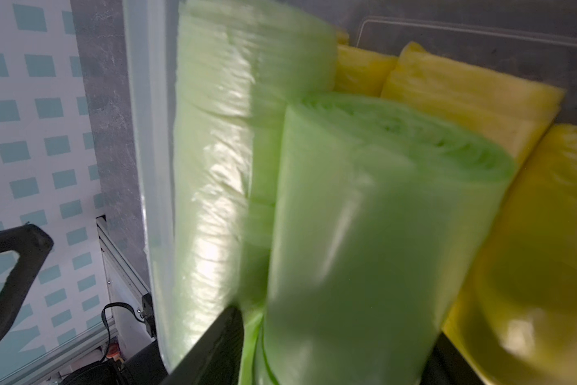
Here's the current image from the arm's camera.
Input: In Hebrew reading order, which of the green roll located at 256,50 or the yellow roll located at 504,106 would be read first?
Output: the yellow roll
Input: Suppose the image were accidentally flipped horizontally. Would the green roll located at 256,50 then show up to the left or right of the yellow roll located at 504,106?
Output: right
